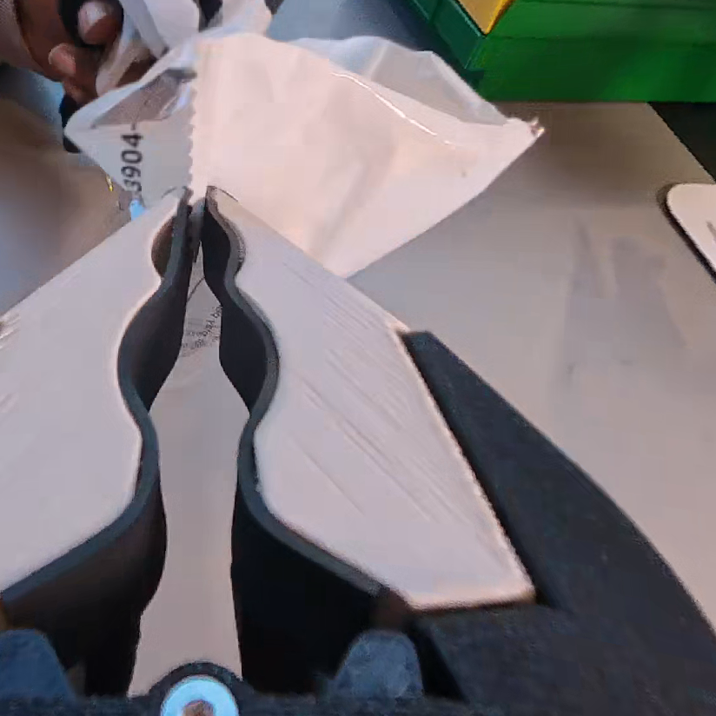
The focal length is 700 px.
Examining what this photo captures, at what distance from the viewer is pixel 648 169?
0.490 meters

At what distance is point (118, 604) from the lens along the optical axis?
2.85 inches

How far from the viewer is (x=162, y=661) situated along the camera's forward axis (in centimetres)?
23.1

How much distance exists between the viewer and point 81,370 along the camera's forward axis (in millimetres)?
84

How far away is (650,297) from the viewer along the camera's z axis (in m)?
0.412

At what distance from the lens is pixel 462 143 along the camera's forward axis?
15.5cm

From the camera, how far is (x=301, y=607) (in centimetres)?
7.6

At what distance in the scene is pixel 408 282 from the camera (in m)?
0.366

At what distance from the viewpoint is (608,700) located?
0.218ft
